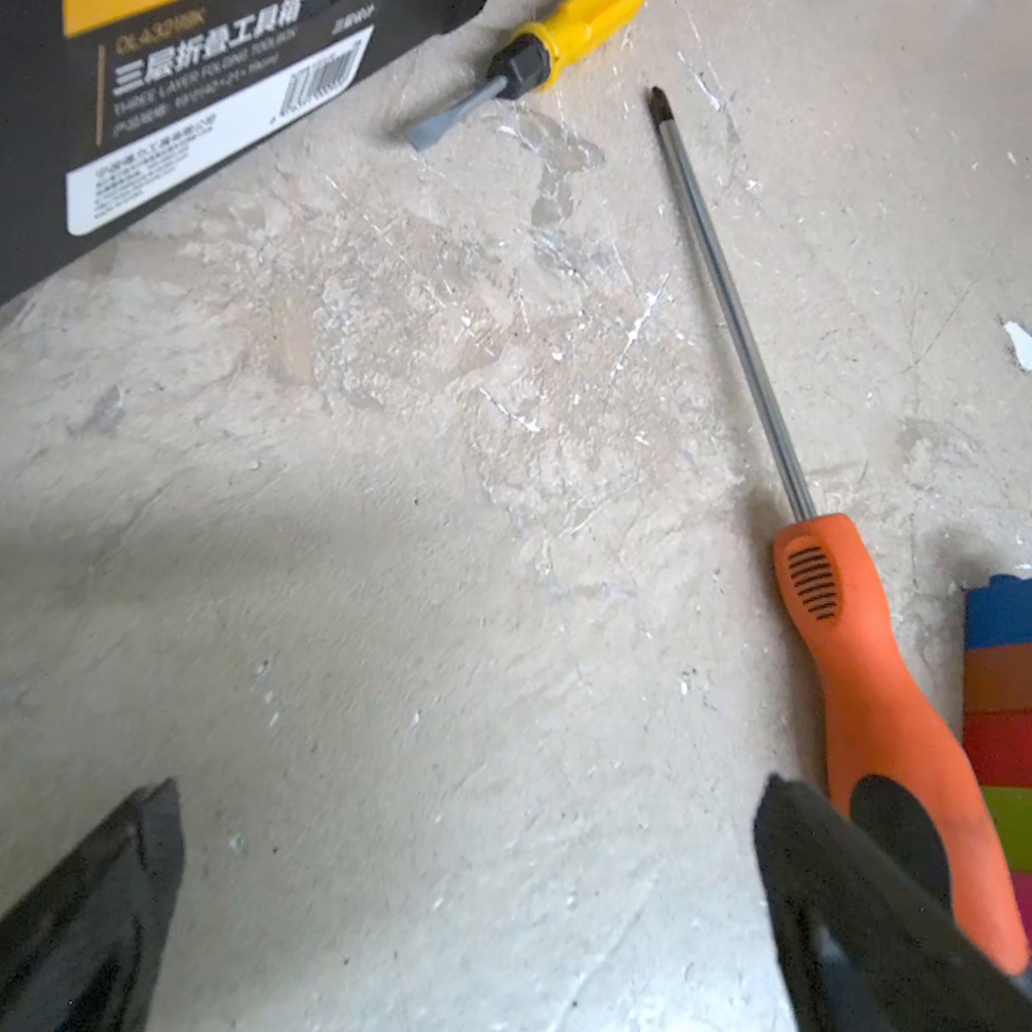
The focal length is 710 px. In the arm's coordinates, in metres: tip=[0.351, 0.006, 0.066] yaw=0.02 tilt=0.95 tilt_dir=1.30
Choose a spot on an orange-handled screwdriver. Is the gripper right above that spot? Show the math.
Orange-handled screwdriver: pixel (891, 735)
Where the gripper would land: (376, 805)
Error right in the image ≈ 0.119 m
Error up in the image ≈ 0.013 m
Image right, in the arm's axes = (cos(yaw), sin(yaw)) = (cos(0.02), sin(0.02)) = (1.000, 0.020)
Image up, in the arm's axes = (-sin(yaw), cos(yaw)) = (-0.020, 1.000)
Move = error right * image right + error up * image up = 0.119 * (1.000, 0.020) + 0.013 * (-0.020, 1.000) = (0.119, 0.015) m
New position = tip + move = (0.351, 0.006) + (0.119, 0.015) = (0.470, 0.021) m
Length of the move = sqrt(0.119^2 + 0.015^2) = 0.120 m
Lined up (within 0.02 m)? 0.120 >= 0.02, so no
